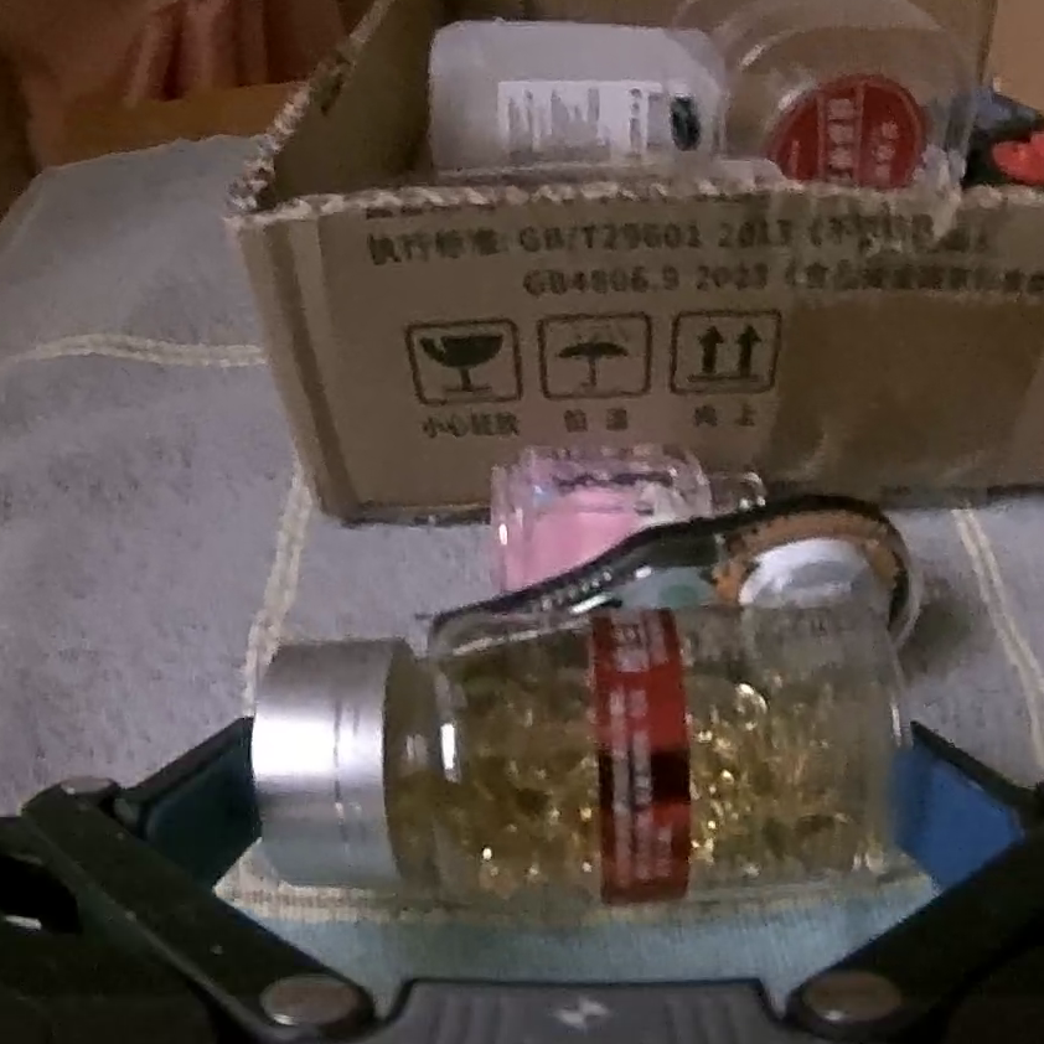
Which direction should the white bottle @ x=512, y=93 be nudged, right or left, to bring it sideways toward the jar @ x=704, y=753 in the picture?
right

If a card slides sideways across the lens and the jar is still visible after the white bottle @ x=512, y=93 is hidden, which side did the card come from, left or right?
left

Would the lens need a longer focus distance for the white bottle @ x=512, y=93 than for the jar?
yes

